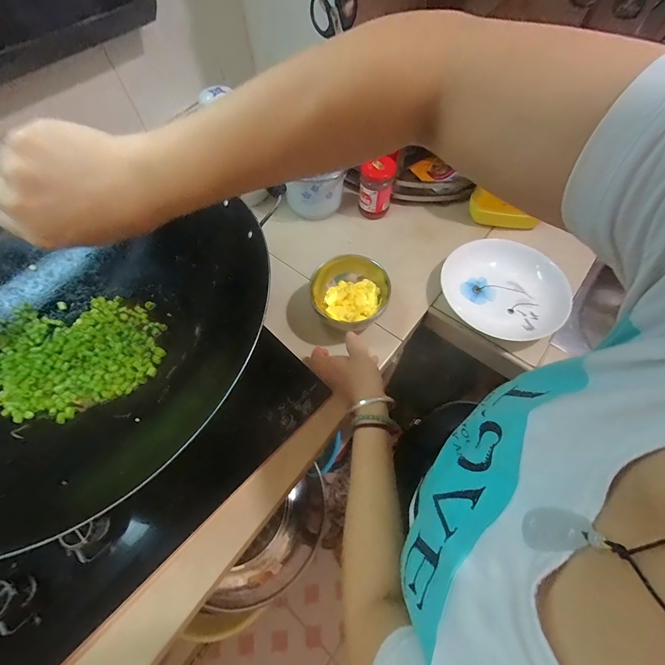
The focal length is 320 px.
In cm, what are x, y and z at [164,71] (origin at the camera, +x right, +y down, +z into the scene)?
(-29.2, -45.5, 54.9)

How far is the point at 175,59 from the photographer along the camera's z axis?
0.547 m

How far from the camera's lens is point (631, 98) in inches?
5.49

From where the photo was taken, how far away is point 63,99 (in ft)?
1.531

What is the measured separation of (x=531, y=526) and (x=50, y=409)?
18.85 inches

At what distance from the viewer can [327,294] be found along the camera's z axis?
1.756ft

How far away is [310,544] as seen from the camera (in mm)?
867

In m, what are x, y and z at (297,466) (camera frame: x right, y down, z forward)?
(-0.050, 0.190, 0.446)

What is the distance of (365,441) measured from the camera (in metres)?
0.361

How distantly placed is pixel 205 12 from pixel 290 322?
1.783ft

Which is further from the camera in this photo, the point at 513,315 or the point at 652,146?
the point at 513,315

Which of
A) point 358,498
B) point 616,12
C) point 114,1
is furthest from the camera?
point 616,12

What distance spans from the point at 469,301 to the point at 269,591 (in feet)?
2.702

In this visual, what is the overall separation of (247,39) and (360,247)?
1.433 ft

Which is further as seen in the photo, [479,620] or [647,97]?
[479,620]

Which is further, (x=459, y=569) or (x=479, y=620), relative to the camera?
(x=459, y=569)

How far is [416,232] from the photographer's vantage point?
63.0 centimetres

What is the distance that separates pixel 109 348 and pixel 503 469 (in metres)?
0.450

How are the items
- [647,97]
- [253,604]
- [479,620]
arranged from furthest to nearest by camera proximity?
[253,604] > [479,620] > [647,97]

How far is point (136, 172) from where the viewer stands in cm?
19.9

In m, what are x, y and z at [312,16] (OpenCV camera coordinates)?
(-0.029, -0.452, 0.451)

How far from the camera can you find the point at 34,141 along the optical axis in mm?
182

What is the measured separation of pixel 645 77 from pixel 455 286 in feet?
1.363
